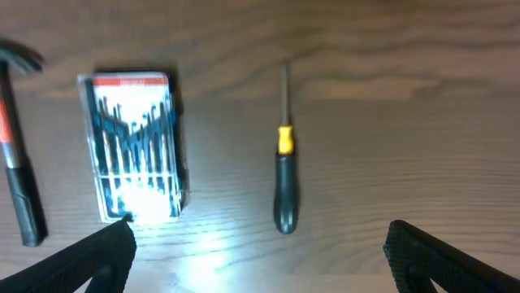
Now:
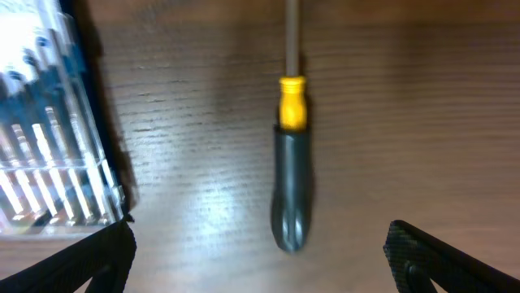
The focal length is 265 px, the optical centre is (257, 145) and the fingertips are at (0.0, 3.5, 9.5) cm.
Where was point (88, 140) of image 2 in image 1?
[167, 160]
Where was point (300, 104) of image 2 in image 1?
[289, 140]
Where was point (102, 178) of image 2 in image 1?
[171, 185]
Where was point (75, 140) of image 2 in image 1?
[160, 160]
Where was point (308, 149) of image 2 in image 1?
[295, 166]
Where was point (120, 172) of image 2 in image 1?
[182, 181]
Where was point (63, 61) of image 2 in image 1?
[163, 117]
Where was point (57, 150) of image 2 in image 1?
[149, 166]
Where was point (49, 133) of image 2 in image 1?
[147, 156]
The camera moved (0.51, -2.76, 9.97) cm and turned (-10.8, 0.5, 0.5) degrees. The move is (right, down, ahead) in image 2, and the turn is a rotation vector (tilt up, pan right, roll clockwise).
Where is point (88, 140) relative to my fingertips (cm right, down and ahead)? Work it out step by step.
Match in image 1: (167, 160)
Lens distortion: small
With the camera's turn undone = (167, 160) rotated by (10.8, -0.5, -0.5) degrees = (164, 111)
Disparity in x = 164 - 88 = 76 px
Pixels from centre = 164 - 257 = -93 px
Depth = (focal length × move right - pixels from centre × move ahead) / disparity = (265 × 0.51 - (-93) × 9.97) / 76 = (135.15 - (-927.21)) / 76 = 1062.36 / 76 = 14.0 cm
Right of the camera = (x - centre x) × depth / focal length = (88 - 257) × 14.0 / 265 = -8.9 cm
Down from the camera = (y - centre y) × depth / focal length = (140 - 145) × 14.0 / 265 = -0.3 cm
From the fingertips = (right, down, depth) - fingertips = (-8.9, -0.3, 14.0) - (0.0, 3.5, 9.5) = (-8.9, -3.8, 4.5) cm
Between the fingers? no
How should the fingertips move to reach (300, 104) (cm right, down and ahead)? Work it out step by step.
Match in image 1: (289, 140)
Lens distortion: small
With the camera's turn undone = (289, 140) rotated by (10.8, -0.5, -0.5) degrees = (287, 89)
Disparity in y = 89 - 104 = -15 px
Pixels from centre = 89 - 145 = -56 px
Depth = (focal length × move down - pixels from centre × move ahead) / disparity = (265 × (-2.76) - (-56) × 9.97) / (-15) = (-731.4 - (-558.32)) / (-15) = -173.08 / (-15) = 11.5 cm
Right of the camera = (x - centre x) × depth / focal length = (300 - 257) × 11.5 / 265 = 1.9 cm
Down from the camera = (y - centre y) × depth / focal length = (104 - 145) × 11.5 / 265 = -1.8 cm
From the fingertips = (right, down, depth) - fingertips = (1.9, -1.8, 11.5) - (0.0, 3.5, 9.5) = (1.9, -5.3, 2.0) cm
Between the fingers? no
